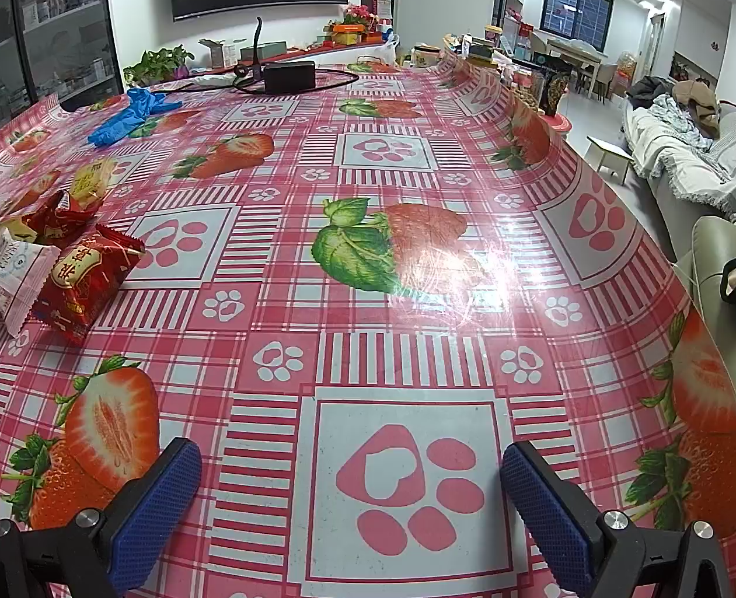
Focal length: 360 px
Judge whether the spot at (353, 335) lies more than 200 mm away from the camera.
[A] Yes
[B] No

[B]

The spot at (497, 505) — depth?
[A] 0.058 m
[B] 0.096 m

[B]

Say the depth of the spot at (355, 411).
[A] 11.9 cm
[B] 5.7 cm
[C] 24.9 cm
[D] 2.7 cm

[A]

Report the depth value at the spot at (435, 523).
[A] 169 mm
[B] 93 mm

[B]

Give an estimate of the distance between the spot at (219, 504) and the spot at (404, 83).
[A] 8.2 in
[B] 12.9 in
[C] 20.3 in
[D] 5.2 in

[C]

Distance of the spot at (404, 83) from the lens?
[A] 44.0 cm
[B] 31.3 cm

[A]

